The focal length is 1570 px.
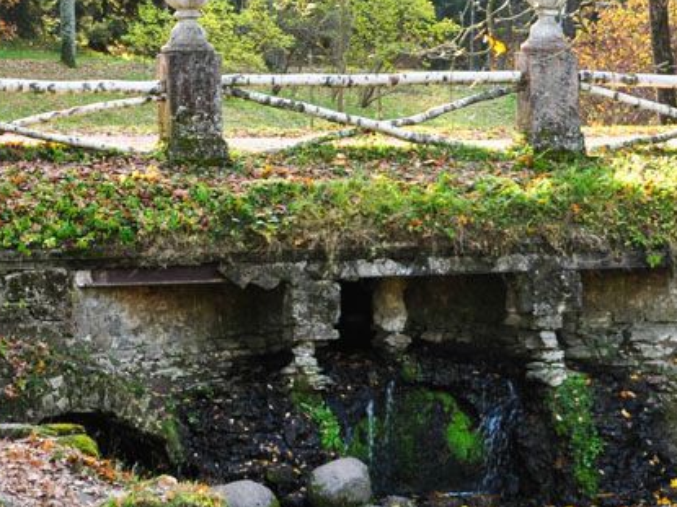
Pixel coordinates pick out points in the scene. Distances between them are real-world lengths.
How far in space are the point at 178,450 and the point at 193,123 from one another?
10.0ft

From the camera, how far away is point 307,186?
1337 cm

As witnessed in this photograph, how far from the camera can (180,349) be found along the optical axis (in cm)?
1327

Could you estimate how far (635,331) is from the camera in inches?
545

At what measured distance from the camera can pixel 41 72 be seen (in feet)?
111

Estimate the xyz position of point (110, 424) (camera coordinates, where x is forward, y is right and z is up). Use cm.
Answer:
(1303, -187, -141)

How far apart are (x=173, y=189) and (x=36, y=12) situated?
90.1 ft

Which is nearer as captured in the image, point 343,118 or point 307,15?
point 343,118

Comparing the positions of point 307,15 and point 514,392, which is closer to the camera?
point 514,392

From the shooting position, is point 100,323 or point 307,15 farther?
point 307,15

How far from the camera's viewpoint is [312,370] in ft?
42.9

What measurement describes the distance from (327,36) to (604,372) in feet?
63.1

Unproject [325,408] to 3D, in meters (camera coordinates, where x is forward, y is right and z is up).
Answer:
(13.16, -0.11, -1.30)

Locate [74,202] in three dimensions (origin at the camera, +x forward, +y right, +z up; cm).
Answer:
(1276, -211, 41)

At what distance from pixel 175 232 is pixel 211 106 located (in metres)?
1.87

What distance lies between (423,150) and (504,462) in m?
3.26

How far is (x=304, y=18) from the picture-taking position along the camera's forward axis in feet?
104

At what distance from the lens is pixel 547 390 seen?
1349 cm

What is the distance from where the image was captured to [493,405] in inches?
540

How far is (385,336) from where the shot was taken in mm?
13574

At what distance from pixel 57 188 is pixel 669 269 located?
5285 millimetres
